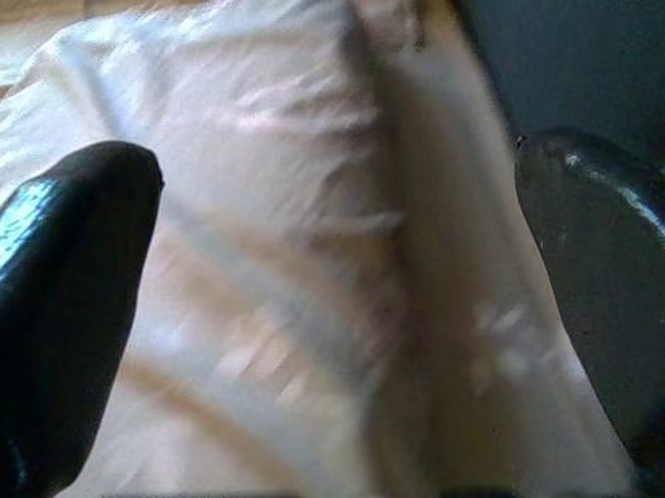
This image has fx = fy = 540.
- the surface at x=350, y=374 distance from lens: 24.7 cm
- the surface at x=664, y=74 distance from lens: 24.3 cm
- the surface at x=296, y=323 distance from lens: 26.1 cm
